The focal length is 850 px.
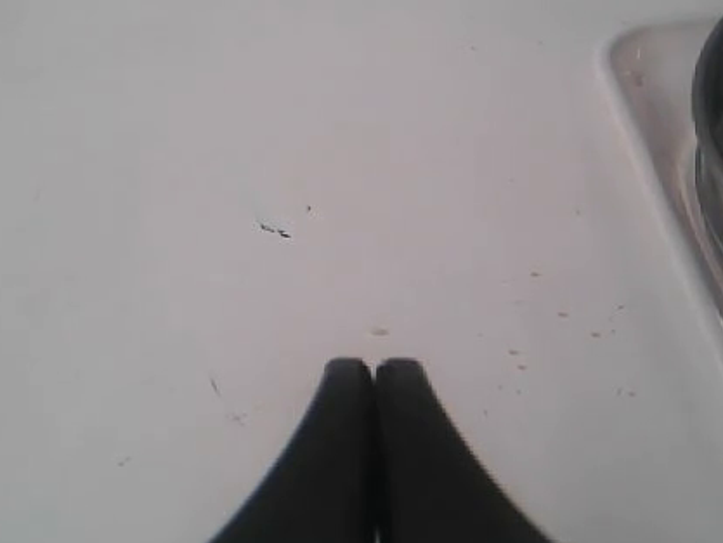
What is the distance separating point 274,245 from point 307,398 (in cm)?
6.8

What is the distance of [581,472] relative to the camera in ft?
0.798

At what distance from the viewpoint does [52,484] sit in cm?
25.9

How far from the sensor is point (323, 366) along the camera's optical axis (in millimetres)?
276

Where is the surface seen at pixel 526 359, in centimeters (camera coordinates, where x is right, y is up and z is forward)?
(5.1, -2.7, 26.9)

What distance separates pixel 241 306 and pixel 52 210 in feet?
0.327

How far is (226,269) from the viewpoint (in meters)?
0.308

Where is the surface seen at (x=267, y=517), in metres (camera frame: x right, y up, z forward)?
(-0.008, -0.022, 0.080)

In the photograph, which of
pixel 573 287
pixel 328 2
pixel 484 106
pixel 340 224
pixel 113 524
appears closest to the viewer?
pixel 113 524

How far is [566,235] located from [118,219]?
17.0 cm

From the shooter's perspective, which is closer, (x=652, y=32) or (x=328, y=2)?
(x=652, y=32)

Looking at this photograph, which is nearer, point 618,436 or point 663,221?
point 618,436

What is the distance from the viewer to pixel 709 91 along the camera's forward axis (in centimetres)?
29.3

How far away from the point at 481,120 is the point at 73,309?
0.174m

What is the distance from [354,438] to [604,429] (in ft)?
0.571

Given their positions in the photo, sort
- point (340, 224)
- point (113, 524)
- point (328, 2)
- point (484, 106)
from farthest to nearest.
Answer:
point (328, 2)
point (484, 106)
point (340, 224)
point (113, 524)

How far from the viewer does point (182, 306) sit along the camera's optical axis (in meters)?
0.299

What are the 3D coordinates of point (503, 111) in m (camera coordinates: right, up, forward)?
(0.059, 0.066, 0.350)

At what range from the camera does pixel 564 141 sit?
334 mm

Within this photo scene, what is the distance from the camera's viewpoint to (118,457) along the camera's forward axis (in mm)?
263

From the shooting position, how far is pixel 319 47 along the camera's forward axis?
1.305 ft

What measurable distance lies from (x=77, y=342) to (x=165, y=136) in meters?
0.110

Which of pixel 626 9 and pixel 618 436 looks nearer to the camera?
pixel 618 436
